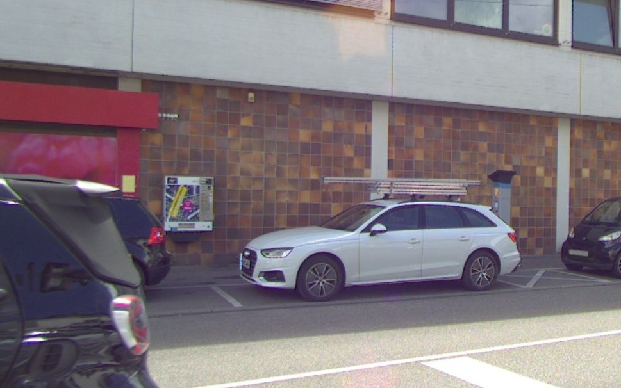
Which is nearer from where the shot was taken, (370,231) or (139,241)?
(139,241)

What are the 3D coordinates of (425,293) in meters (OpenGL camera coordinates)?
(1.80, -1.48, -9.64)

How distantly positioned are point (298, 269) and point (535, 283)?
4.28m

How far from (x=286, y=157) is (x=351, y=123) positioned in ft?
5.36

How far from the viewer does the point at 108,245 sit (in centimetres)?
263

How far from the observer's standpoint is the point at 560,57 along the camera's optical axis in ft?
49.3

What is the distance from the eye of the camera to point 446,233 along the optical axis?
990 cm

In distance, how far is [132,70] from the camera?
12.6 metres

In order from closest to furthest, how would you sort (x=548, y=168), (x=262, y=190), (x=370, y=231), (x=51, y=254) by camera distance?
1. (x=51, y=254)
2. (x=370, y=231)
3. (x=262, y=190)
4. (x=548, y=168)

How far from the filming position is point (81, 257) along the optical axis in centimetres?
283

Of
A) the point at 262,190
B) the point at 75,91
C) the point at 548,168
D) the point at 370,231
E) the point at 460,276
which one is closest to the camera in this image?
the point at 370,231

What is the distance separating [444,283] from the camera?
10.5 meters

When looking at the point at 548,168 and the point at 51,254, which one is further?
the point at 548,168

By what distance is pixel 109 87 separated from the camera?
478 inches

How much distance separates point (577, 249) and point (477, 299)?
4.15 meters

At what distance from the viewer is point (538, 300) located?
870 centimetres

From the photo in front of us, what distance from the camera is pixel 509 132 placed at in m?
15.3

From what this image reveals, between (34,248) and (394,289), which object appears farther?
(394,289)

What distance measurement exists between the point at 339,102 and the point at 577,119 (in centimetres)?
674

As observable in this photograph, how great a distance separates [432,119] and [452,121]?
1.73ft

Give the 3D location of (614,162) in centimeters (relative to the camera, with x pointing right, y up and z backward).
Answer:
(831, 83, -1637)

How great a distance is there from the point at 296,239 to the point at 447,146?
22.0ft

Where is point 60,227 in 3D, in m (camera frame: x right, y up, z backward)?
(-1.07, -0.14, -2.90)
